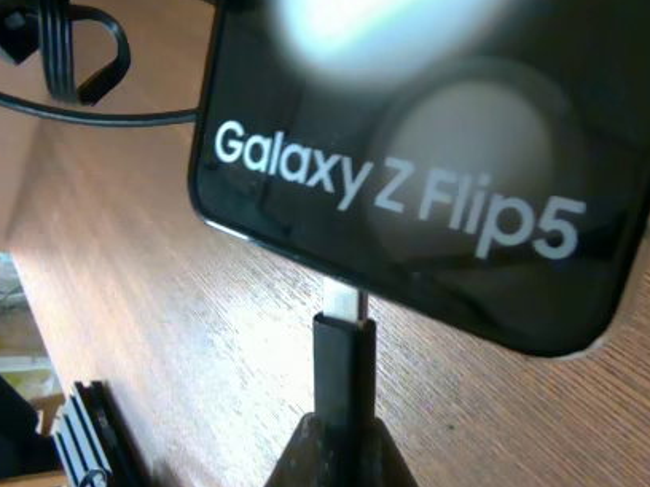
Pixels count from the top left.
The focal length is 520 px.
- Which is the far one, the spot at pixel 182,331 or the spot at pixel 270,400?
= spot at pixel 182,331
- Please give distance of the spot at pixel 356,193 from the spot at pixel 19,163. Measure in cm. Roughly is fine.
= 68
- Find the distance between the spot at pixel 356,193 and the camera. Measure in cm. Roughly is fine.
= 7
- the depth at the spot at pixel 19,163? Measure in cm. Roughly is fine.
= 63
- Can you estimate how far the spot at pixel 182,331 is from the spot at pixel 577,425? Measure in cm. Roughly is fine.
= 26
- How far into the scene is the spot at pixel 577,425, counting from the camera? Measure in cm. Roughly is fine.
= 17
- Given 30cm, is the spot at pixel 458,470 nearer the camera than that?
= Yep.
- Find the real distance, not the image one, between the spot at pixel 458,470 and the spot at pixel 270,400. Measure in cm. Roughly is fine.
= 12
